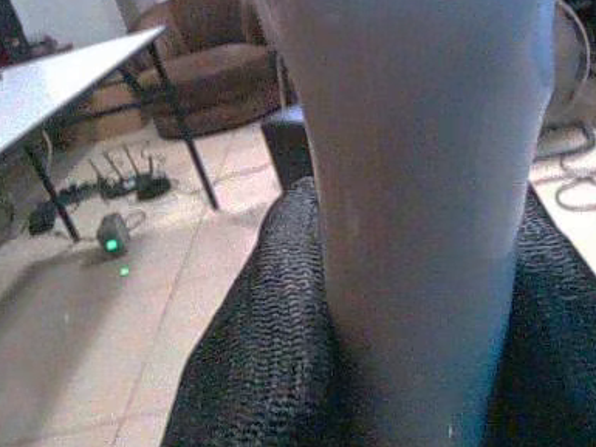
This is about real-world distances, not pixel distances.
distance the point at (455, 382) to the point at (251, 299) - 0.023 meters
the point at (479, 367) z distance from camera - 0.064 meters
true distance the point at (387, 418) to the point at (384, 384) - 0.005 meters
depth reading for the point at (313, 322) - 0.064 meters
